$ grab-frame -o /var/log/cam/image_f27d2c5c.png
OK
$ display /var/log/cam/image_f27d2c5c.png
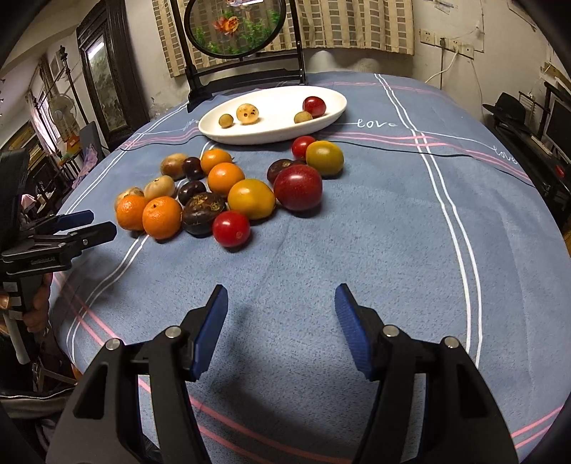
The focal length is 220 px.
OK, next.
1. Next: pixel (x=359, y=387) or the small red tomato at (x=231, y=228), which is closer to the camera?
pixel (x=359, y=387)
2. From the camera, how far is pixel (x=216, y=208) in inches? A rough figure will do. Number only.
7
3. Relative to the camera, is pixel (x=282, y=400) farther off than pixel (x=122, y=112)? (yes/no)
no
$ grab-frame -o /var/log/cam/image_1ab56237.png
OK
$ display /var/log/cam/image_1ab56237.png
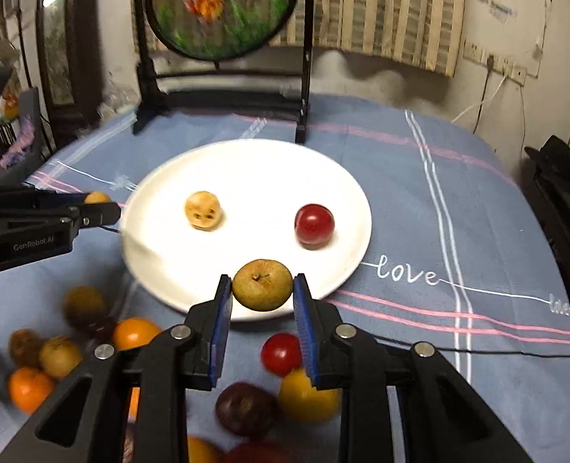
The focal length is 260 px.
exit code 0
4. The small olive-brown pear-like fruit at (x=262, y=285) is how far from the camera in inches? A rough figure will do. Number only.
4
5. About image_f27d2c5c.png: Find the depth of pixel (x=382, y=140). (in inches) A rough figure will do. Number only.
10
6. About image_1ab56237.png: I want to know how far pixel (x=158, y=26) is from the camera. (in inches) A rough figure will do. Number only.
14
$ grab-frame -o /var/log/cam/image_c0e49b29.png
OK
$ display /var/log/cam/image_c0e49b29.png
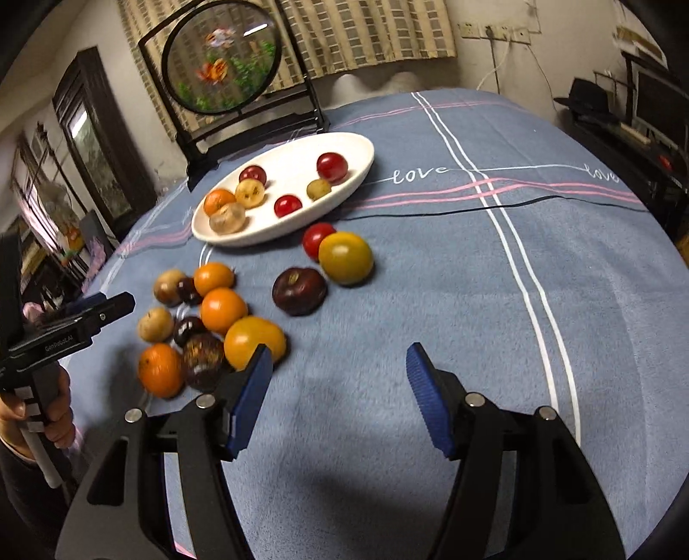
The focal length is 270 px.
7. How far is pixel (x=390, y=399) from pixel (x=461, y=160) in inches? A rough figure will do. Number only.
11
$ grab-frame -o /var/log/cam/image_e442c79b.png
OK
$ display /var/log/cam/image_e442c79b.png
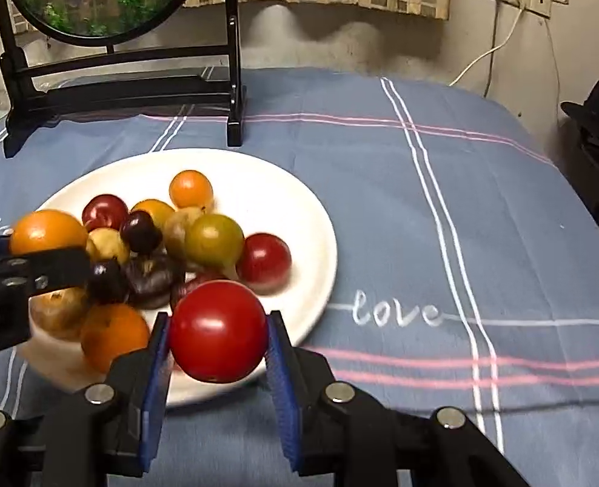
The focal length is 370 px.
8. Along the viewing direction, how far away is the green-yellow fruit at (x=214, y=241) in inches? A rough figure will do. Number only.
9
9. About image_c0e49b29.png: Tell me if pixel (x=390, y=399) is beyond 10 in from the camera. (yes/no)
no
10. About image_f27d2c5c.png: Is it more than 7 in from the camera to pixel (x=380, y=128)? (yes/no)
yes
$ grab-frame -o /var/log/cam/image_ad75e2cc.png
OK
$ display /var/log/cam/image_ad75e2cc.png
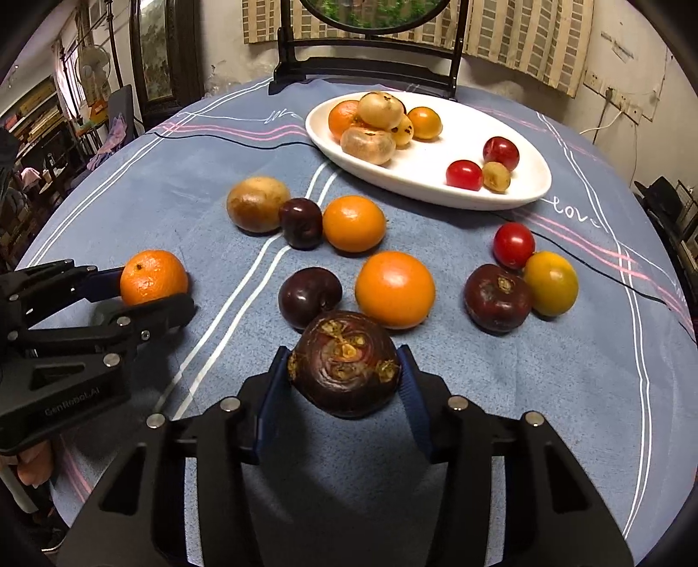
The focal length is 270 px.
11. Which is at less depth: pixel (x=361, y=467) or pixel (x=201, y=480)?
pixel (x=201, y=480)
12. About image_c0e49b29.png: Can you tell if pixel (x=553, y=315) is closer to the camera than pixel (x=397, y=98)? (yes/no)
yes
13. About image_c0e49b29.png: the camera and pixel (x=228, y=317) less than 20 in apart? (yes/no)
yes
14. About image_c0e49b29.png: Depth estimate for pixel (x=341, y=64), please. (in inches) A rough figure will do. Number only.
32
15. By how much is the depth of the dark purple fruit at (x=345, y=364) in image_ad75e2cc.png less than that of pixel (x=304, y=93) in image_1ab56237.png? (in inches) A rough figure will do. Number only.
13
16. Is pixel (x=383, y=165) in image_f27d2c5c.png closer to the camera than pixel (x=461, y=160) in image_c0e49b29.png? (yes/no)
yes
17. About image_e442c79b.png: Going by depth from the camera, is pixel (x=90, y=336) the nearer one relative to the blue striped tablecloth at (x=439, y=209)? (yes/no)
yes
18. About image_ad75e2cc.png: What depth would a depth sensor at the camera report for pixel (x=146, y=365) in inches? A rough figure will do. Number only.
5
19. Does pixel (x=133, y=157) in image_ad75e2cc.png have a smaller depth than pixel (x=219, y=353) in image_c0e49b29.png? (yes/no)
no
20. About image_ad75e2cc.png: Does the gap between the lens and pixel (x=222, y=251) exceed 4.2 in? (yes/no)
yes
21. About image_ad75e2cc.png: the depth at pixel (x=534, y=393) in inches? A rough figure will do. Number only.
4
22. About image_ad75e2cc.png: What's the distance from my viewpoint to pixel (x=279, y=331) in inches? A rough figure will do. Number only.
5
